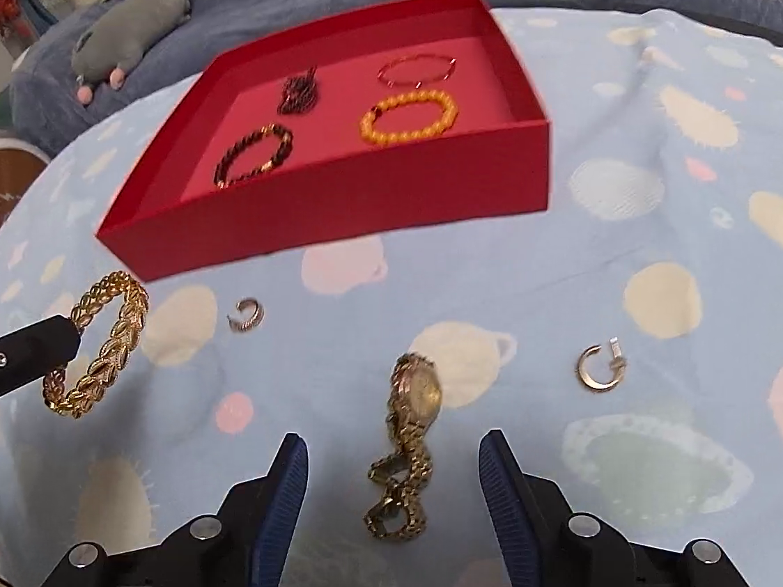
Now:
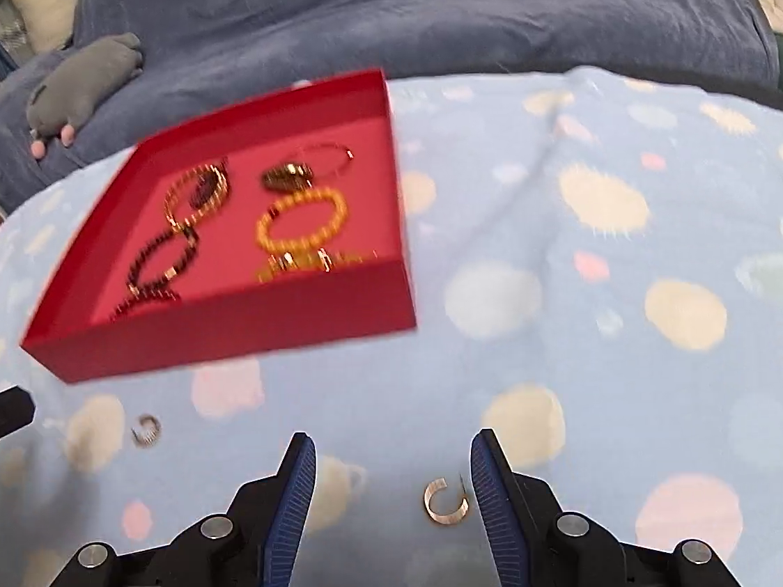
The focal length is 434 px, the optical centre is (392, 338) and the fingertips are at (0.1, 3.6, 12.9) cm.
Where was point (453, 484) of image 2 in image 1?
[606, 347]
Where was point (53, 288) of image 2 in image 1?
[130, 183]
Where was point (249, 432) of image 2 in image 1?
[374, 306]
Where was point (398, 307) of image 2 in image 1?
[531, 183]
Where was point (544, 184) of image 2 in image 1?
[644, 99]
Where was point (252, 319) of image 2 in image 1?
[370, 194]
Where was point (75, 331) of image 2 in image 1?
[165, 210]
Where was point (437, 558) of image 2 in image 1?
[594, 428]
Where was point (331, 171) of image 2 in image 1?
[433, 77]
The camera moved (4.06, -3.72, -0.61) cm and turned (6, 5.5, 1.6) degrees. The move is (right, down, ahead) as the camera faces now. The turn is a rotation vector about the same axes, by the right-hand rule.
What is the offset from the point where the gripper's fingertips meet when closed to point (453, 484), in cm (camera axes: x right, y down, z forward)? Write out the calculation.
Match in image 1: (606, 347)
Lens distortion: too large to triangulate
Depth ≈ 15.8 cm
Right of the camera ≈ 2.3 cm
Down from the camera ≈ 5.6 cm
Offset = (right, down, depth) − fingertips = (2.3, 5.6, 15.8) − (0.1, 3.6, 12.9) = (2.2, 2.0, 2.9) cm
Is that point where the fingertips would close? no
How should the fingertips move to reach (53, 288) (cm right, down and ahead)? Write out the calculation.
Match in image 1: (130, 183)
Lens distortion: too large to triangulate
Depth ≈ 22.7 cm
Right of the camera ≈ -23.2 cm
Down from the camera ≈ -3.4 cm
Offset = (right, down, depth) − fingertips = (-23.2, -3.4, 22.7) − (0.1, 3.6, 12.9) = (-23.3, -7.0, 9.8) cm
Is that point where the fingertips would close? no
